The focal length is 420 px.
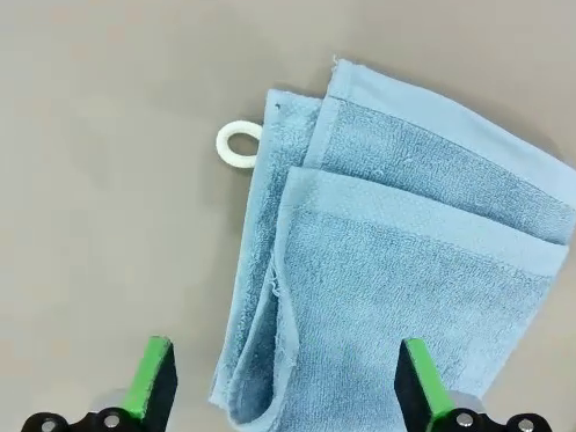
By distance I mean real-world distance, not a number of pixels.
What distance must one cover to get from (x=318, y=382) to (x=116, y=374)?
0.425ft

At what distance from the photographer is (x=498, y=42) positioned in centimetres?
17.9

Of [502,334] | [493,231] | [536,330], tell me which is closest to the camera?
[493,231]

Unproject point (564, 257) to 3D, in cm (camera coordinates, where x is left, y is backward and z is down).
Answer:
(-16.0, -20.4, 2.4)

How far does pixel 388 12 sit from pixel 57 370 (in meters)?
0.29

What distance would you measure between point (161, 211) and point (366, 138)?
106 millimetres

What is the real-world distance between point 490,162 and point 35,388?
32.5cm

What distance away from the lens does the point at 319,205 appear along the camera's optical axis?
18.7 centimetres

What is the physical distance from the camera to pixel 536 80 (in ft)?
0.61

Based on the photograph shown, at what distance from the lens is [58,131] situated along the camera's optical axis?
7.39 inches

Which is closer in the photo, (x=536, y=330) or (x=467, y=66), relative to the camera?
(x=467, y=66)

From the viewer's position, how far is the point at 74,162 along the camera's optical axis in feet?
0.64

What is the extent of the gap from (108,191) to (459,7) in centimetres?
19.7

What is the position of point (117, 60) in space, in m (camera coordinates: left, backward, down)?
(0.081, -0.178, -0.074)

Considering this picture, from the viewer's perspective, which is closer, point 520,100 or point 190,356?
point 520,100

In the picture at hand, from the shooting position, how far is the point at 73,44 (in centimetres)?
17.3

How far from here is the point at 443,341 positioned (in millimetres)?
209

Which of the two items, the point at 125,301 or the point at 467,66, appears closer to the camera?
the point at 467,66

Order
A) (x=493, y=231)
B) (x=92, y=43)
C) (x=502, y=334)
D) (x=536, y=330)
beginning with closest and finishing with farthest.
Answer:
(x=92, y=43) < (x=493, y=231) < (x=502, y=334) < (x=536, y=330)

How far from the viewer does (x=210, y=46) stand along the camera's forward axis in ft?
0.58

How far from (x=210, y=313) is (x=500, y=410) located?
0.23m

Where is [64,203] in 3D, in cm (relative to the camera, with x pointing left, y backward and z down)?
(11.9, -20.0, -0.7)

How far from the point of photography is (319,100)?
0.18 meters
